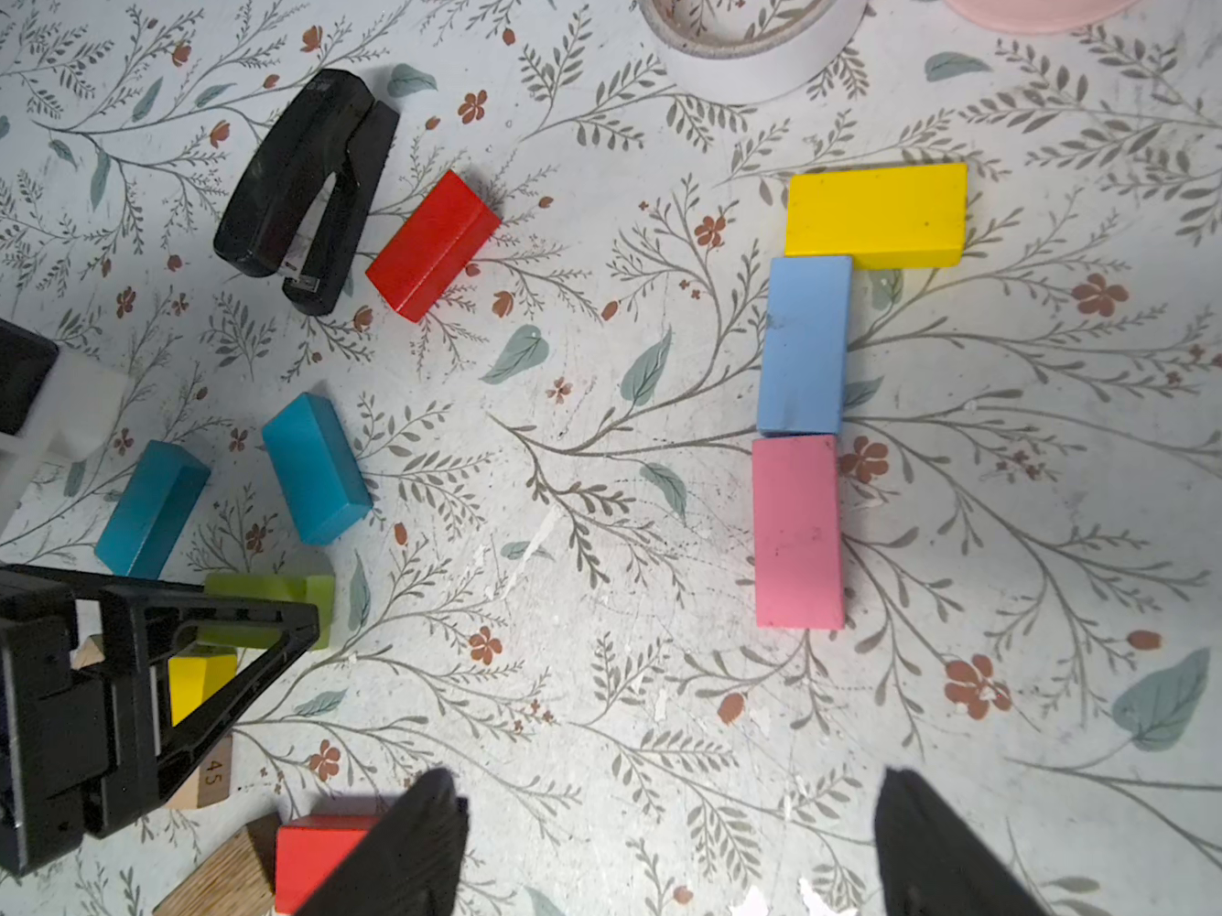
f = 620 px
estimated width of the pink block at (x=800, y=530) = 28 mm
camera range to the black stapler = 277 mm
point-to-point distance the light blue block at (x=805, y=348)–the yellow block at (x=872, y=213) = 51 mm
